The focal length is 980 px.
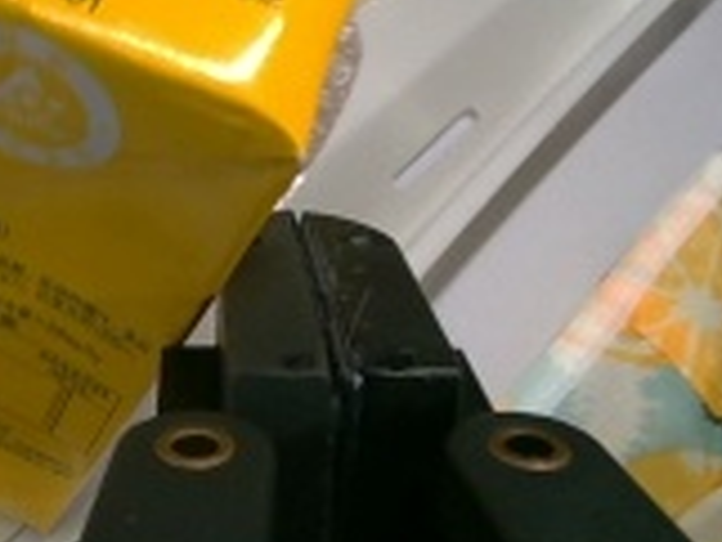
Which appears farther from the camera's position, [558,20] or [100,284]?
[558,20]

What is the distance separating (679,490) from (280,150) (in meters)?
0.114

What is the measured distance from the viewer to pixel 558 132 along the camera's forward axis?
24.8cm

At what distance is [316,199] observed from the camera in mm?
202

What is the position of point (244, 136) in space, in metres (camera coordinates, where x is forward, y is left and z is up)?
(0.074, 0.009, 0.010)

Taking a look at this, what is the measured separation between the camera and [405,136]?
0.222 m

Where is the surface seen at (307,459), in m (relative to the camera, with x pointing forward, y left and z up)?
(0.082, 0.005, -0.016)

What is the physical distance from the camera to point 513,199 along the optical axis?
23.0cm

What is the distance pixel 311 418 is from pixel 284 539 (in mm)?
11

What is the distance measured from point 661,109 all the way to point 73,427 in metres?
0.204

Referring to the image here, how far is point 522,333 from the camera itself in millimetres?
212

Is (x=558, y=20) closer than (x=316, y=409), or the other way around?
(x=316, y=409)

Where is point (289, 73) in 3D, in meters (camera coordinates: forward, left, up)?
(0.075, 0.006, 0.015)

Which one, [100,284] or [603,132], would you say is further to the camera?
[603,132]

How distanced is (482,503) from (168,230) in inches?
1.25

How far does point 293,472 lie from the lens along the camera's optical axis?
8.2 centimetres

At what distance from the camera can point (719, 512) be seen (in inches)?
6.13

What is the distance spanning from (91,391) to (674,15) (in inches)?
9.44

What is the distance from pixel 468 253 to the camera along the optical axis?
216 millimetres

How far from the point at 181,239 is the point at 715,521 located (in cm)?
10.9

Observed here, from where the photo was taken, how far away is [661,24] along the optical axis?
0.947 feet
